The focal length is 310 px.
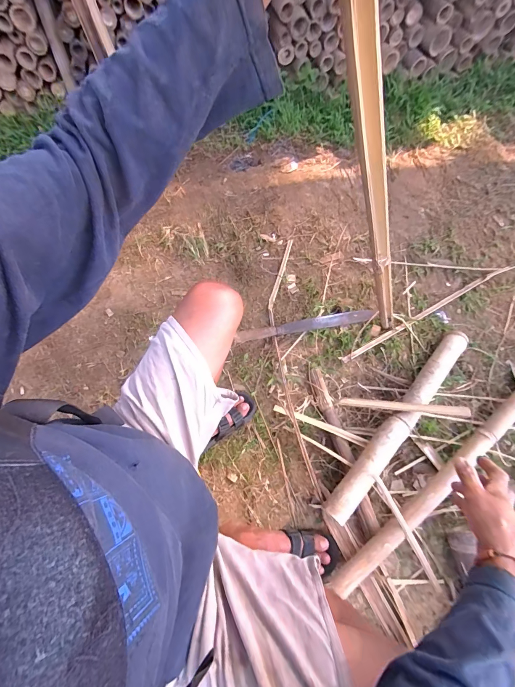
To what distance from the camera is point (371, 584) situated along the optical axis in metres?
0.672

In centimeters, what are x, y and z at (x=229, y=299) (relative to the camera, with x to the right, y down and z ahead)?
(-4.7, -7.4, 52.1)

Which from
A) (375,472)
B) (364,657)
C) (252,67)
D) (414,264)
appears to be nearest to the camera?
(252,67)

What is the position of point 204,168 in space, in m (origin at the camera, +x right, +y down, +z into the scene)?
(-0.222, -0.726, 1.278)

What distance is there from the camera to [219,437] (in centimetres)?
81.5

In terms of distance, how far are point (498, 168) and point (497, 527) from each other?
1.461 metres

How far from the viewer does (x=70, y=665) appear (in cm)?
13.9

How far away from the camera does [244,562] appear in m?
0.502

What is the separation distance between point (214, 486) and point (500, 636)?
2.002 feet

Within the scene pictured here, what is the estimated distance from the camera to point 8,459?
0.182 metres

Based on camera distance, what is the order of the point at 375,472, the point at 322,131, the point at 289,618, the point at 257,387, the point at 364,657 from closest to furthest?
the point at 364,657, the point at 289,618, the point at 375,472, the point at 257,387, the point at 322,131

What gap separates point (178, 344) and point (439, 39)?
1.824m

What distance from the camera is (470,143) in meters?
1.312

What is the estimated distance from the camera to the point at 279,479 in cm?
79.7

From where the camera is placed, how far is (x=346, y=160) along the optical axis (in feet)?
4.076

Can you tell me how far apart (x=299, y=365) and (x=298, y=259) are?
0.386 meters

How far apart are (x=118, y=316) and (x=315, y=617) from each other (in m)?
0.923

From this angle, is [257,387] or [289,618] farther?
[257,387]

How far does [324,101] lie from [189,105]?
143.7 cm

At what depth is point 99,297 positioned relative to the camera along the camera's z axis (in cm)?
103.8

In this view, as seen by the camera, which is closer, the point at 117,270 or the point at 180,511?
the point at 180,511

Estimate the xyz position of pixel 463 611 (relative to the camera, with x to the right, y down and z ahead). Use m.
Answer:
(0.215, 0.280, 0.319)

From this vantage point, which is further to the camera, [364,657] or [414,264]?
[414,264]
